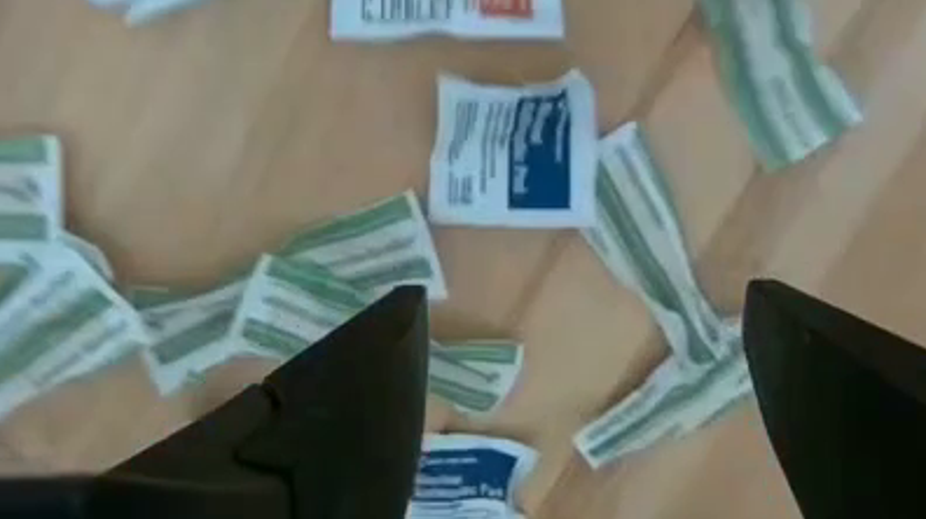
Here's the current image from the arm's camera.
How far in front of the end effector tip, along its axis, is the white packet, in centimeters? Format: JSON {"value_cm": 11.0}
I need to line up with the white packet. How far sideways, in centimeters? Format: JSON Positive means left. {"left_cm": 0.9}
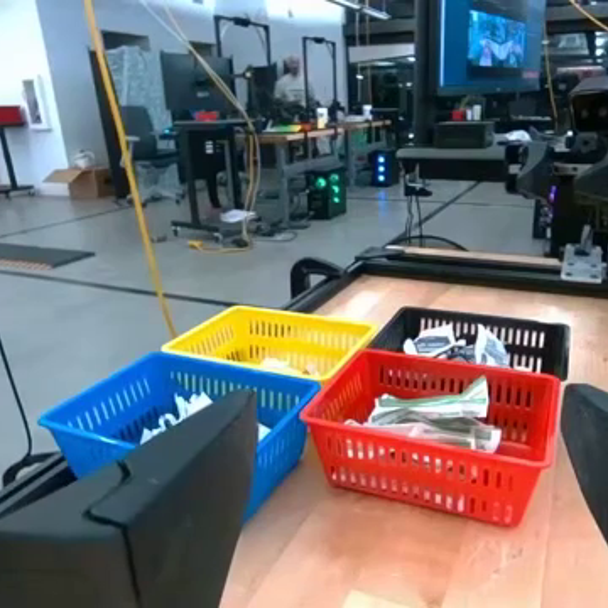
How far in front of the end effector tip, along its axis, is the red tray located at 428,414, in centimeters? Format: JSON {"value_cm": 22.1}
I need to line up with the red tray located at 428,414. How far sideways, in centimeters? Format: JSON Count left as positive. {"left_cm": -3.7}
